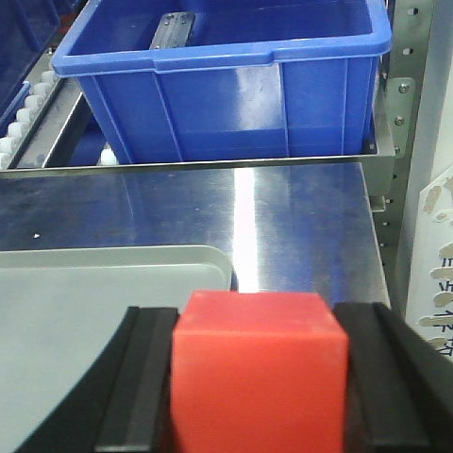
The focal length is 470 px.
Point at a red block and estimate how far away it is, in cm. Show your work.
Pixel: (257, 368)
Endpoints: (171, 371), (347, 371)
Span in pixels = 347 - 171 = 176 px
Physical span ≈ 3.4 cm
Distance = focal length * physical span / span in pixels = 470 * 3.4 / 176 = 9.1 cm
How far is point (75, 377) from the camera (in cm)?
39.0
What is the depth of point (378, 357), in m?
0.092
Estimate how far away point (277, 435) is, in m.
0.090
